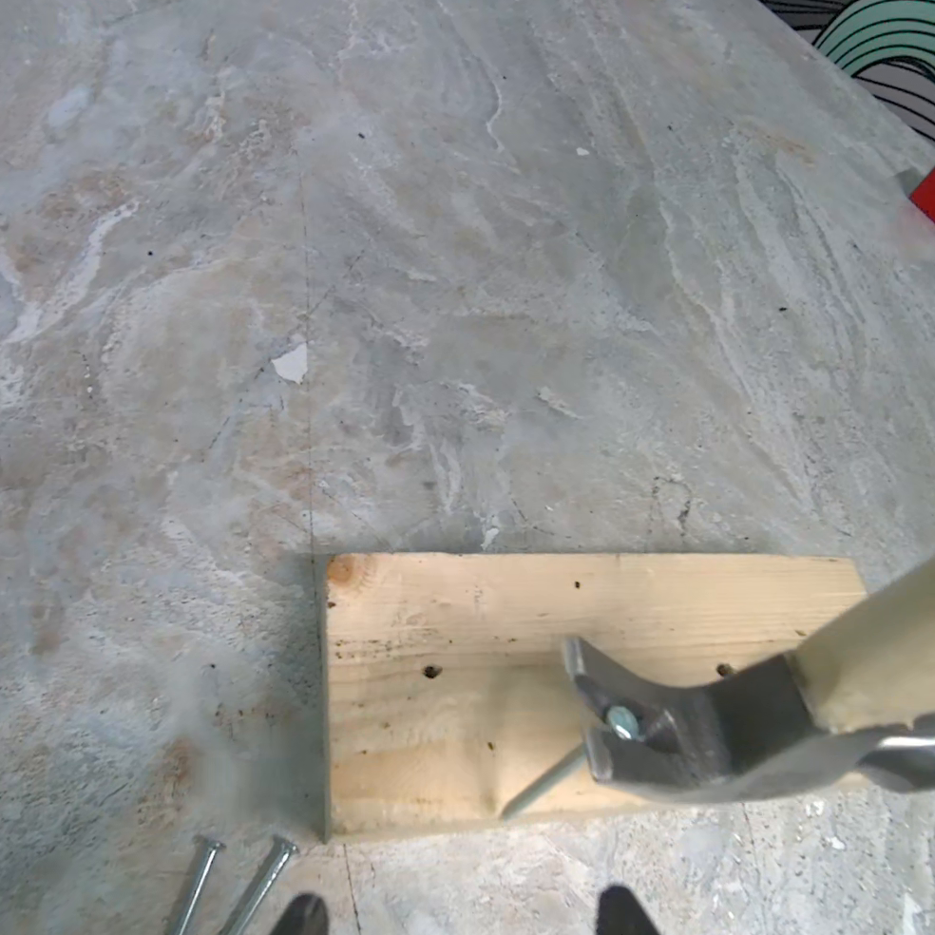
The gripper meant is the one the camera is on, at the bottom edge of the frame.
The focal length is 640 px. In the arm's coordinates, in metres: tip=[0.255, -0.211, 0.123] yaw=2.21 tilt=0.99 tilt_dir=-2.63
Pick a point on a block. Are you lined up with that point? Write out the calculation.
Block: at (451, 620)
Going straight down, the gripper lands at: (386, 919)
Error right in the picture ≈ 0.012 m
Error up in the picture ≈ 0.077 m
Picture right, in the arm's axes = (cos(yaw), sin(yaw)) = (cos(2.21), sin(2.21)) = (-0.597, 0.803)
Picture up, in the arm's axes = (-sin(yaw), cos(yaw)) = (-0.803, -0.597)
Move = error right * picture right + error up * picture up = 0.012 * (-0.597, 0.803) + 0.077 * (-0.803, -0.597) = (-0.069, -0.036) m
Goal = tip + move = (0.255, -0.211) + (-0.069, -0.036) = (0.186, -0.247) m
Length of the move = sqrt((-0.069)^2 + (-0.036)^2) = 0.078 m
Lined up (within 0.02 m)? 0.078 >= 0.02, so no
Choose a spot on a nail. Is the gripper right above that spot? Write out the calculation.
Nail: at (548, 777)
Going straight down, the gripper lands at: (386, 919)
Error right in the picture ≈ 0.041 m
Error up in the picture ≈ 0.033 m
Picture right, in the arm's axes = (cos(yaw), sin(yaw)) = (cos(2.21), sin(2.21)) = (-0.597, 0.803)
Picture up, in the arm's axes = (-sin(yaw), cos(yaw)) = (-0.803, -0.597)
Move = error right * picture right + error up * picture up = 0.041 * (-0.597, 0.803) + 0.033 * (-0.803, -0.597) = (-0.051, 0.013) m
Goal = tip + move = (0.255, -0.211) + (-0.051, 0.013) = (0.204, -0.198) m
Length of the move = sqrt((-0.051)^2 + 0.013^2) = 0.053 m
Lined up (within 0.02 m)? 0.053 >= 0.02, so no
